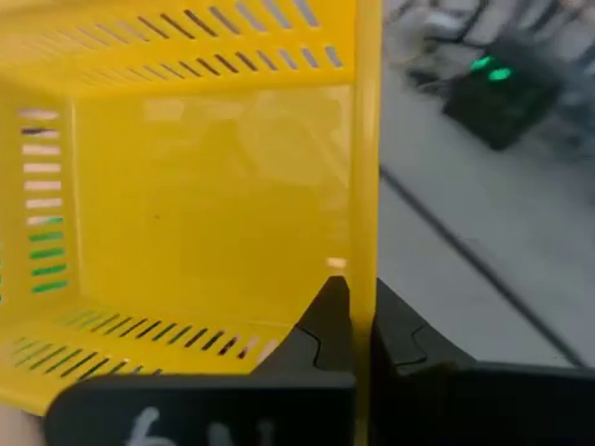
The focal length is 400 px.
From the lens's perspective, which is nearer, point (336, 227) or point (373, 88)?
point (373, 88)

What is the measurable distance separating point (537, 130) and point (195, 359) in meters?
3.125

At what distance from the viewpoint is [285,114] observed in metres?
0.174

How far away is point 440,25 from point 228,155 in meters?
3.374

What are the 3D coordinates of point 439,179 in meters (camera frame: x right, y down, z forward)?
(0.757, -0.235, 2.133)

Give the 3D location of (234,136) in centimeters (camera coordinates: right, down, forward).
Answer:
(-2.8, -3.9, 18.3)

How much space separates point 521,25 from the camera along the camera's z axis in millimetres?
2534

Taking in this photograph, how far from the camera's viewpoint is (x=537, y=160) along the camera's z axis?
8.216 feet

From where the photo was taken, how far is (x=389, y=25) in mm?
3107

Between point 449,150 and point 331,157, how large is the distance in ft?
7.713

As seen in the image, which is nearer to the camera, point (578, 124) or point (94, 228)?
point (94, 228)

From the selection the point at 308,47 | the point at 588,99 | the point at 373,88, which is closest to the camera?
the point at 373,88

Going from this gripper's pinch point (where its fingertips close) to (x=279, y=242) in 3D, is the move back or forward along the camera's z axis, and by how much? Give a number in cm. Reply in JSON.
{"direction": "forward", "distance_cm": 7.2}

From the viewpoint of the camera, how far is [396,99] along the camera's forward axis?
2.490 metres

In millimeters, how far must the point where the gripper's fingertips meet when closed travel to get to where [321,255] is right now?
66

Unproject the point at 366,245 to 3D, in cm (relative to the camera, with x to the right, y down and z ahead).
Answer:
(1.4, 0.5, 8.3)

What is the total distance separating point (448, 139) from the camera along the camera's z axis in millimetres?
2387

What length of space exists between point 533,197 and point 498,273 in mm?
709

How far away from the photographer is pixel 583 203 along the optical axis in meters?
2.368

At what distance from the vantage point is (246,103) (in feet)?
0.589

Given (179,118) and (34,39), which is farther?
(179,118)

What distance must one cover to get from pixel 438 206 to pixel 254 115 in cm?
195.7

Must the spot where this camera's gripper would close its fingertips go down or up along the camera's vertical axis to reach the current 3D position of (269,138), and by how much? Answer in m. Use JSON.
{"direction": "up", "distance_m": 0.056}

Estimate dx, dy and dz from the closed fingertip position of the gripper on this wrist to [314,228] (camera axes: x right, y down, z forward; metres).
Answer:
(-0.005, -0.016, 0.066)

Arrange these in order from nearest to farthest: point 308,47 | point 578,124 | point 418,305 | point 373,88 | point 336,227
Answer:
point 373,88 → point 308,47 → point 336,227 → point 418,305 → point 578,124

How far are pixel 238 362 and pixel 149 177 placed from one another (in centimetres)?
10.0

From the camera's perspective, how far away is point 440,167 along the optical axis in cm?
219.7
